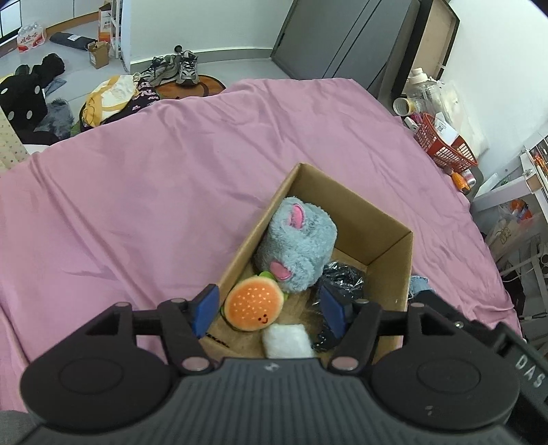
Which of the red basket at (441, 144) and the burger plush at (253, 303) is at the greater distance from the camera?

red basket

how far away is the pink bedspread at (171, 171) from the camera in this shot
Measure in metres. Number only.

0.307

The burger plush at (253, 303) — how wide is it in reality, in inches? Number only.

2.3

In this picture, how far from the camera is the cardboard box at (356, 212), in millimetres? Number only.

271

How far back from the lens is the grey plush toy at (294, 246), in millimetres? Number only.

230

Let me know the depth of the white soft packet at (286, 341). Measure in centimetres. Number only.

21.6

